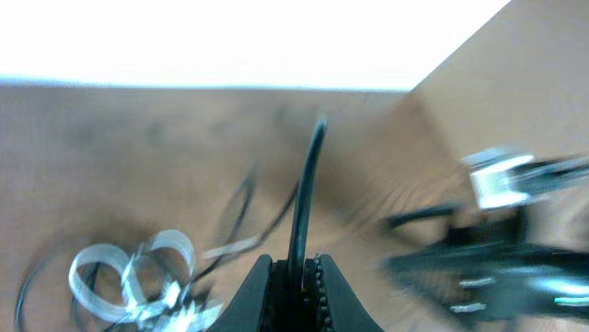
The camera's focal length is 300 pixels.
How far does point (499, 286) lie from the point of view of this shot in centimeters? Leave out the unit.
20.2
Depth of point (315, 279) from the viewer in centimeters? Leave out the unit.
7.3
Say the depth of point (29, 54). Report lengths in centimeters. Leave out the unit.
38.5
what is distance of point (482, 237) to the camera
Report lengths in centimeters. Leave out the unit.
24.7
Depth estimate for point (367, 54), please. Report lengths in centimeters. Leave out the unit.
69.3
